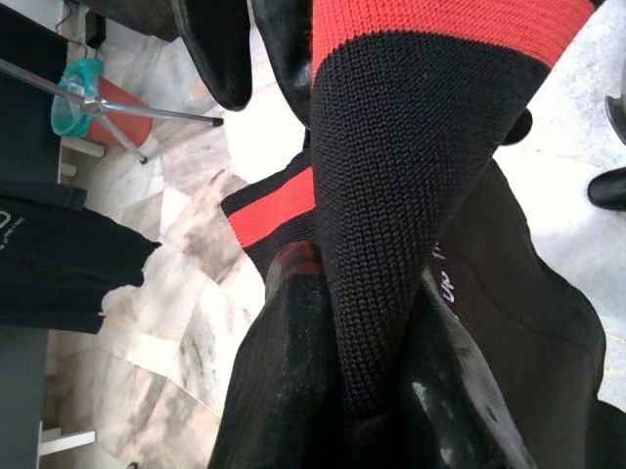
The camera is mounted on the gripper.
Operator: For this image, determine the depth of point (212, 273). Report lengths in inches. Digits only.
Robot: 44.0
Operator: How far is point (150, 391) from where the picture was taken in inches? Digits only.
Robot: 46.6
Operator: Which one is more distant from the lens: point (578, 181) or point (184, 219)?
Robot: point (184, 219)
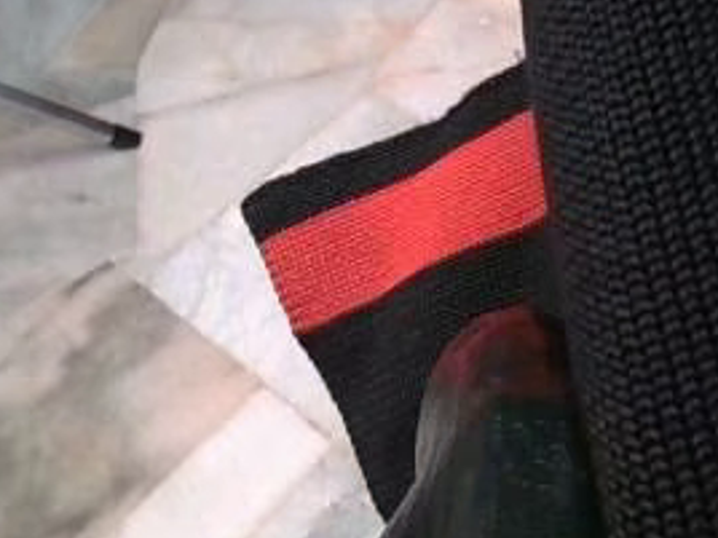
Operator: For this image, determine the depth of point (188, 421). Report lengths in inches. Digits only.
Robot: 42.4
Operator: How far is point (400, 360) from where the picture was taken in inches? Digits only.
Robot: 4.7
Operator: Which one is more distant from the lens: point (247, 28) or point (100, 515)?
Robot: point (247, 28)
